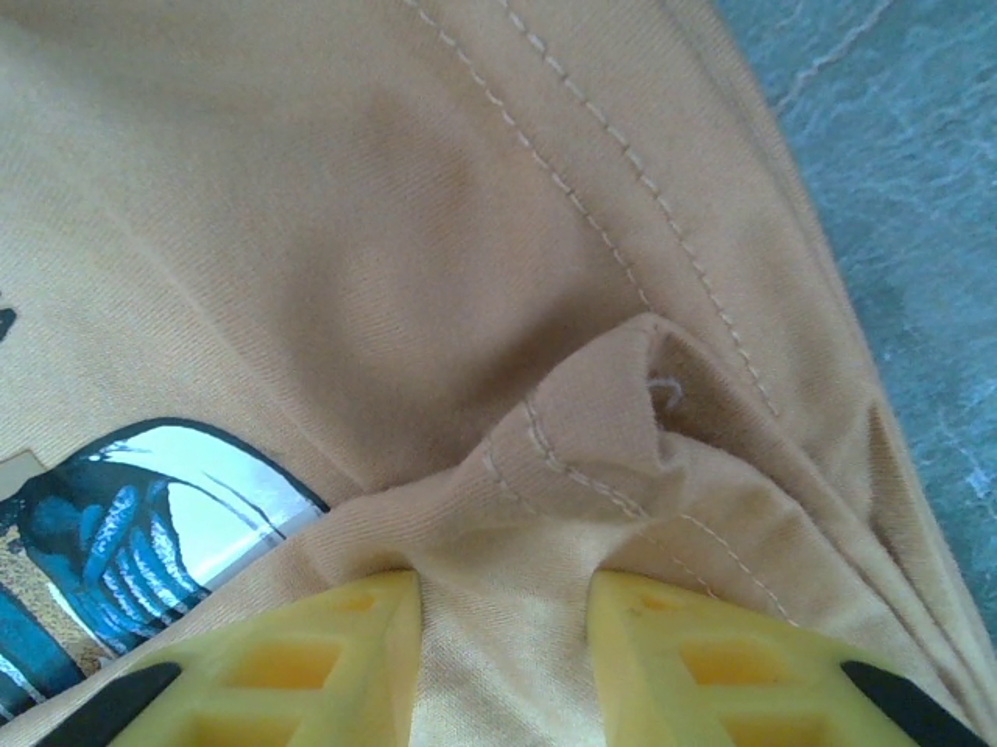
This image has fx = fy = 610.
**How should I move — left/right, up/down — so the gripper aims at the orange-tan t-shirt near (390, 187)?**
Slide 1.4 cm to the left and 6.0 cm up.

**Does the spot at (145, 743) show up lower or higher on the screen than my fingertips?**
The spot at (145, 743) is lower in the frame.

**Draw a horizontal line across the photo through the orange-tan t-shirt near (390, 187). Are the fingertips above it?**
No.

